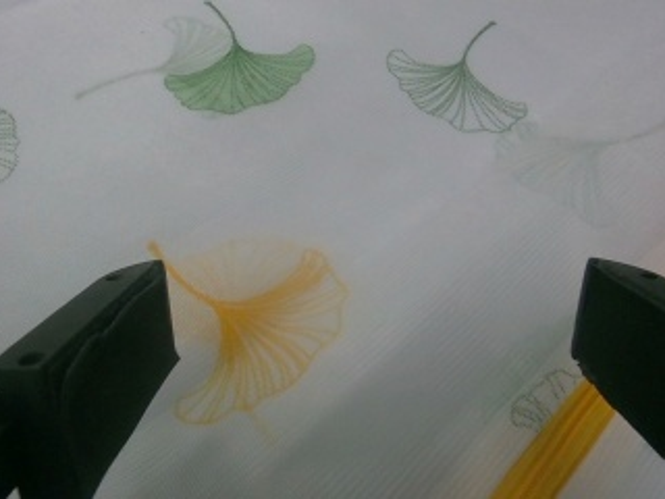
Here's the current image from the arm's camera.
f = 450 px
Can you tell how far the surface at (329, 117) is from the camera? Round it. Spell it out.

sixteen centimetres

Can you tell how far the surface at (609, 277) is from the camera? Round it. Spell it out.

eight centimetres

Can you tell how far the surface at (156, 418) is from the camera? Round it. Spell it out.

eleven centimetres

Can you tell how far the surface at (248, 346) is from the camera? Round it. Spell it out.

twelve centimetres

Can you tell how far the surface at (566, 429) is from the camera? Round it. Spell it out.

twelve centimetres

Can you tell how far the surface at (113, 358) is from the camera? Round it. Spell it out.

seven centimetres

